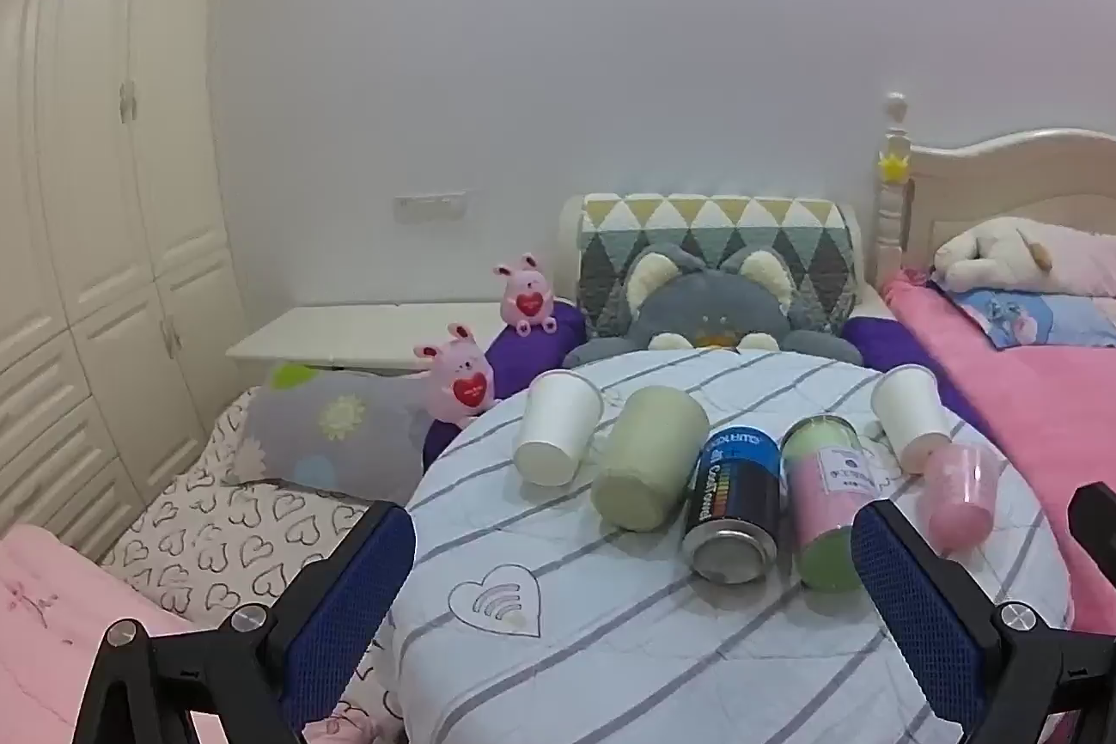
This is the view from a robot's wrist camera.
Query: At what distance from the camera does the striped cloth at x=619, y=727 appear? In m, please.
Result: approx. 0.234 m
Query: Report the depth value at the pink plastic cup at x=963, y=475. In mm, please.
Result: approx. 328 mm
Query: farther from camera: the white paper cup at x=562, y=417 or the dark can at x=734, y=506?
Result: the white paper cup
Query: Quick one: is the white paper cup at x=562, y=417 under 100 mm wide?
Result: yes
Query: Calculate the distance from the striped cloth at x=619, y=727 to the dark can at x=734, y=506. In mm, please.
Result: approx. 154 mm
